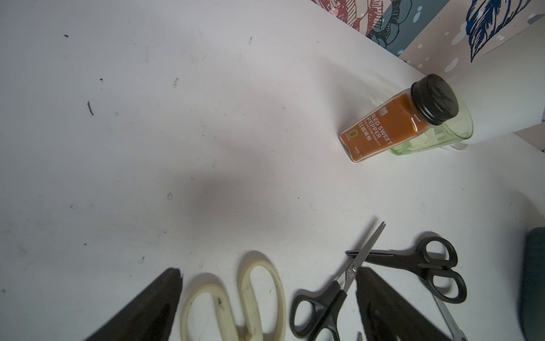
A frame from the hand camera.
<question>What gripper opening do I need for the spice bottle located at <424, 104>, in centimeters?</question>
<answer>Approximately 4.2 centimeters</answer>
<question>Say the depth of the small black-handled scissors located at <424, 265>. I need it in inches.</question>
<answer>Approximately 9.3 inches</answer>
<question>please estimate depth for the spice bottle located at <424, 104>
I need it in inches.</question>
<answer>Approximately 6.6 inches</answer>
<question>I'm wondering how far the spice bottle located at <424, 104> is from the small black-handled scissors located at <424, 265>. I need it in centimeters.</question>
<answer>Approximately 18.8 centimeters</answer>
